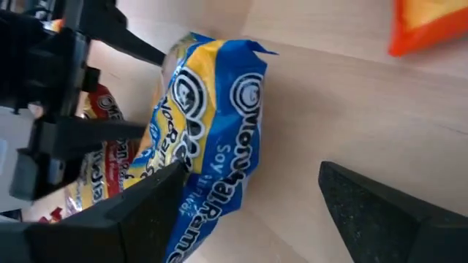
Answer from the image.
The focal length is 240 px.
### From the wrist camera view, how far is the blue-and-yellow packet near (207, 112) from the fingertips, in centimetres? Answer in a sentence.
Measured from the fingertips, the blue-and-yellow packet near (207, 112) is 3.5 centimetres away.

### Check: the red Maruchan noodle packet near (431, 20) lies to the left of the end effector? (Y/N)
N.

